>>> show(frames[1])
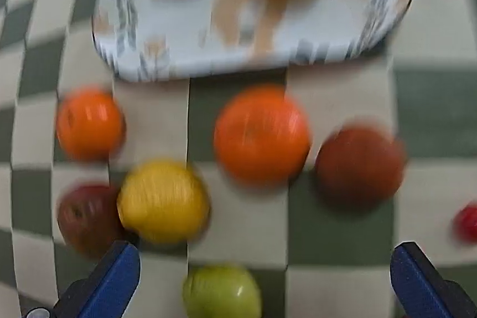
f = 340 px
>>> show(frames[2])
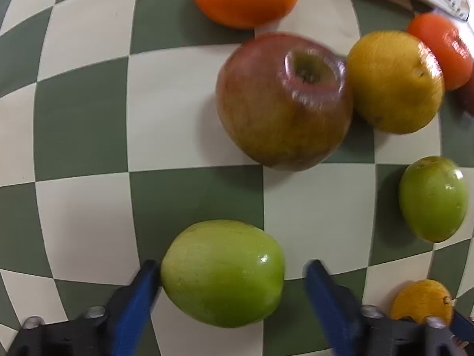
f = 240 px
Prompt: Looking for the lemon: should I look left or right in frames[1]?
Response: left

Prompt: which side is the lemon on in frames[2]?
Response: right

